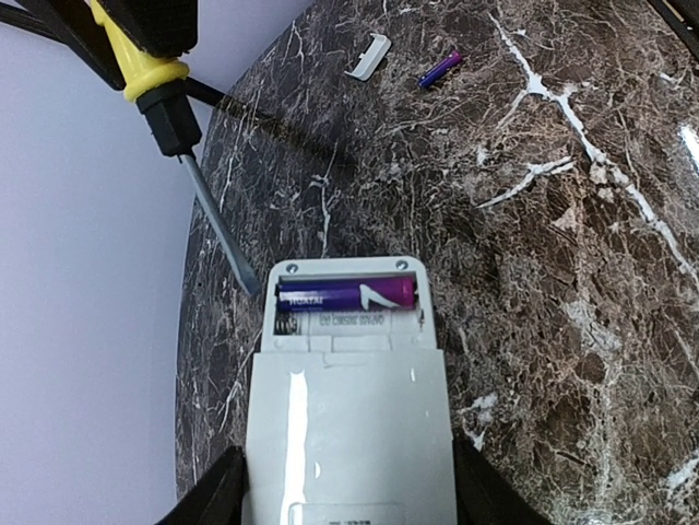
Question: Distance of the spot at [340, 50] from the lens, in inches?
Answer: 16.4 inches

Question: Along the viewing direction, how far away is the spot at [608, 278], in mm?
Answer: 164 millimeters

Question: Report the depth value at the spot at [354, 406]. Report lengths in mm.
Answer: 91 millimeters

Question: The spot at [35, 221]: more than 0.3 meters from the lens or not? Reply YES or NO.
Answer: YES

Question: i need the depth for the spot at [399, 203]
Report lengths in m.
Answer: 0.289 meters

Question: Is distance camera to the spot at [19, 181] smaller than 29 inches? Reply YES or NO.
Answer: YES

